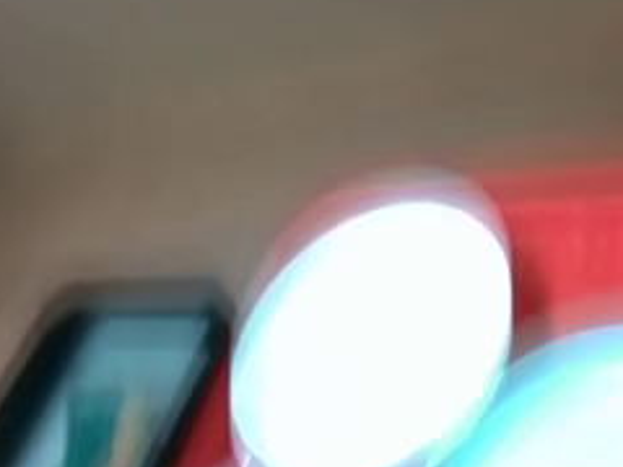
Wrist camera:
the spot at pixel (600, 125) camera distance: 52.0 centimeters
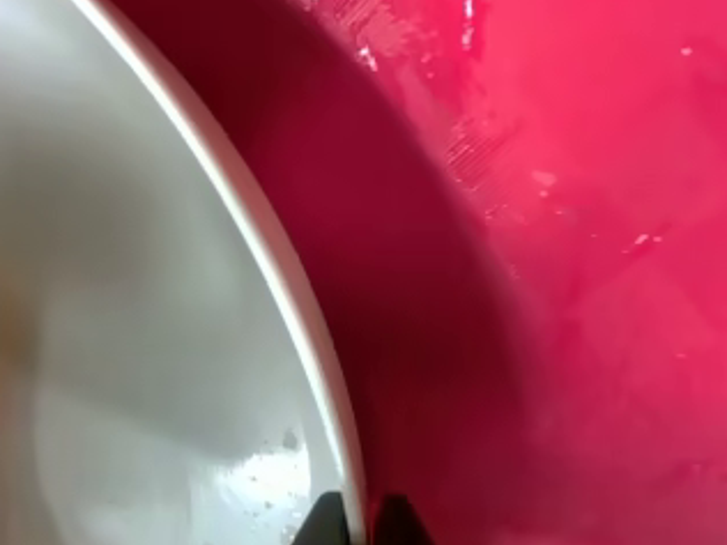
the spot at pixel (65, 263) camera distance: 10.5 centimeters
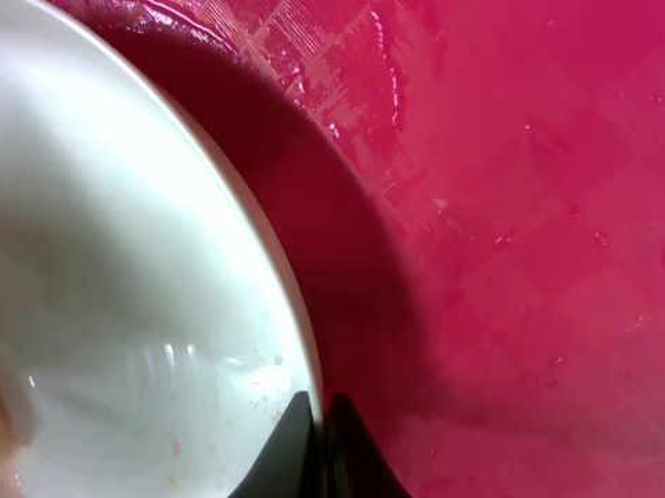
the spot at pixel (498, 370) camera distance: 9.1 centimeters
